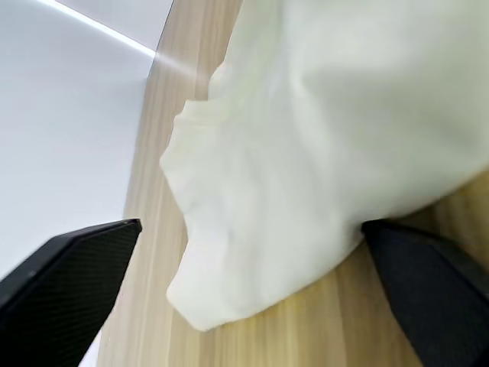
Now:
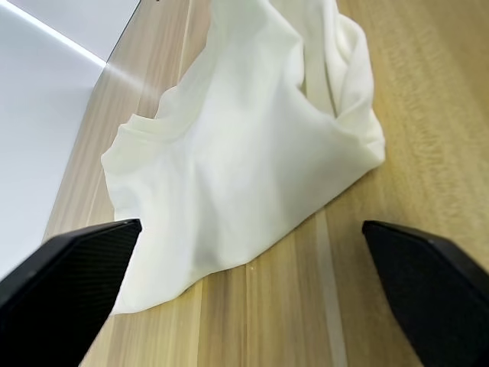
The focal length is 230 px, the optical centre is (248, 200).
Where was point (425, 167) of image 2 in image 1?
out of view
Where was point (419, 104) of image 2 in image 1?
out of view
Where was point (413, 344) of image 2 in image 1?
on the gripper
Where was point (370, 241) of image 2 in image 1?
on the gripper
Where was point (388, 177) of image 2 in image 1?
out of view
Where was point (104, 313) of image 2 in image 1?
on the gripper
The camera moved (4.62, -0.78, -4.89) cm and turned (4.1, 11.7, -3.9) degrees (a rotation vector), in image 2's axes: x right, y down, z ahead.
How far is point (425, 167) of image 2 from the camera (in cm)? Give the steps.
Match in image 1: out of view, so can't triangulate
Depth ≈ 8.9 cm
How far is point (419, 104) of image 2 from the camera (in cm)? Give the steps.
Match in image 1: out of view, so can't triangulate
Depth ≈ 9.6 cm
